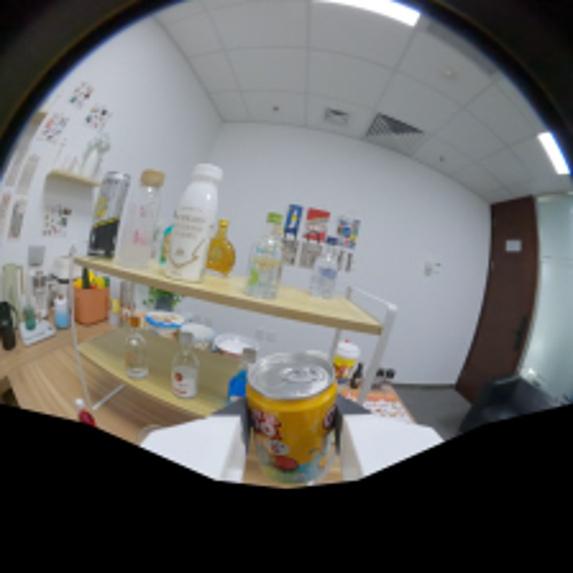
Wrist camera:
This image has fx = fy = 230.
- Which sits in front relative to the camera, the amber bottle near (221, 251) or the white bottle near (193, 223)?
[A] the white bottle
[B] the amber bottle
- [A] the white bottle
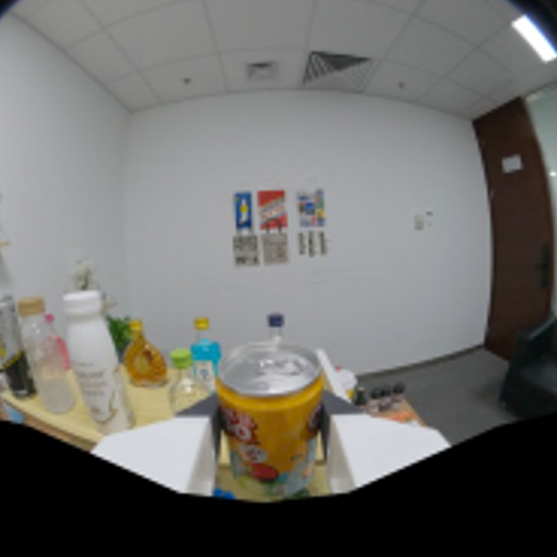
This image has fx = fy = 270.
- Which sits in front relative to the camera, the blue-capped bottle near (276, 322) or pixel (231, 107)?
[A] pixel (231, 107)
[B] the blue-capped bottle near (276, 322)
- [B] the blue-capped bottle near (276, 322)
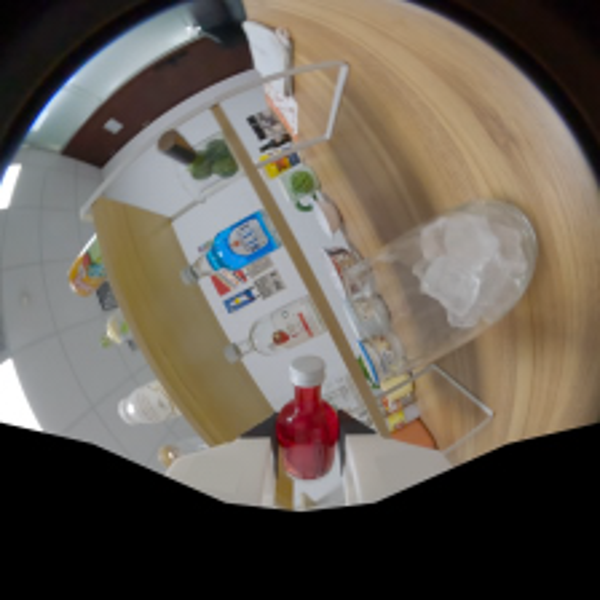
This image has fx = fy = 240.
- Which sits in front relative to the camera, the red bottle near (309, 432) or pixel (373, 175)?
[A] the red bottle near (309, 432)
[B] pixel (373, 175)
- [A] the red bottle near (309, 432)
